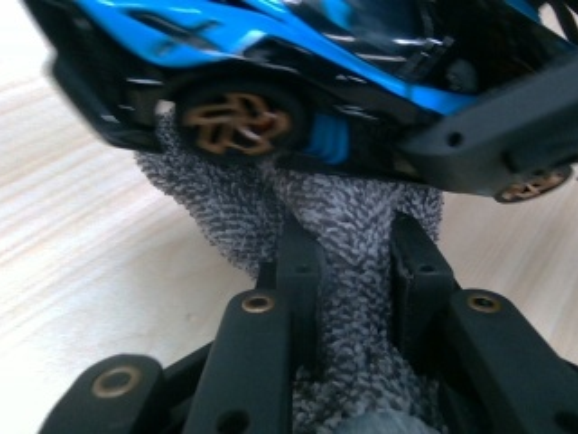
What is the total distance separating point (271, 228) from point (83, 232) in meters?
0.093

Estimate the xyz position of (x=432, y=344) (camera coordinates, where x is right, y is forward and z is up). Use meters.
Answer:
(0.028, 0.076, -0.025)

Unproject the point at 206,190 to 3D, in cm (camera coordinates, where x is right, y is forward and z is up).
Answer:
(-2.0, 9.6, 0.6)

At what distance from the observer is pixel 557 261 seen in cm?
21.3

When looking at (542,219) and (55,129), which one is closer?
(55,129)

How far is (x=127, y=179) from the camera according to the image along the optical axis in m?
0.168

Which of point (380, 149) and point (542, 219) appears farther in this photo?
point (542, 219)

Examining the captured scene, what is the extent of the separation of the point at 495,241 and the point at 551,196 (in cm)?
6.3

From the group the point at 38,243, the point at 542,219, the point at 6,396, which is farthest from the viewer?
the point at 542,219

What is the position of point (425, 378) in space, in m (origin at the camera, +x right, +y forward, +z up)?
(0.027, 0.076, -0.032)

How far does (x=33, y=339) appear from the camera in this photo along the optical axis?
0.137 m

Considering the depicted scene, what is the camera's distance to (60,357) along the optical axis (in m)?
0.137

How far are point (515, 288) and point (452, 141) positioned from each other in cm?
16.0

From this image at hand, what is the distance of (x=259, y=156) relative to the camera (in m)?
0.072

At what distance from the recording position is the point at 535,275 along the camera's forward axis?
0.205 m

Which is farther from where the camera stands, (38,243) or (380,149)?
(38,243)

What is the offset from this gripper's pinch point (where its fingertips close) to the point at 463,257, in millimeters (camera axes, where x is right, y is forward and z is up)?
(74, 84, -13)

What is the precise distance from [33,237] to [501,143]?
0.515ft

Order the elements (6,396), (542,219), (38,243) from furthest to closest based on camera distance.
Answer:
(542,219), (38,243), (6,396)

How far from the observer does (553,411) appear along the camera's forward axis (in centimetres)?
4.4

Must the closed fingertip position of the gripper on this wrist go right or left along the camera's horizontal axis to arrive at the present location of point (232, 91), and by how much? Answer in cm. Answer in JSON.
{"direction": "left", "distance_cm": 2.4}

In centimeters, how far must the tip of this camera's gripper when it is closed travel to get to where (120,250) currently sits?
9.2

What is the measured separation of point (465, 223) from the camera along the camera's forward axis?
0.677ft

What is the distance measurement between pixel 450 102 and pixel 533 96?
0.015 meters

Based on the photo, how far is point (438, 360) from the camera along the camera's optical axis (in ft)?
0.247

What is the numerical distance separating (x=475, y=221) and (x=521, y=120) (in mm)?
156

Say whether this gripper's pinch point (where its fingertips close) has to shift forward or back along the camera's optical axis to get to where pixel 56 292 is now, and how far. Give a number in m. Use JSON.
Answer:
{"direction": "forward", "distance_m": 0.032}
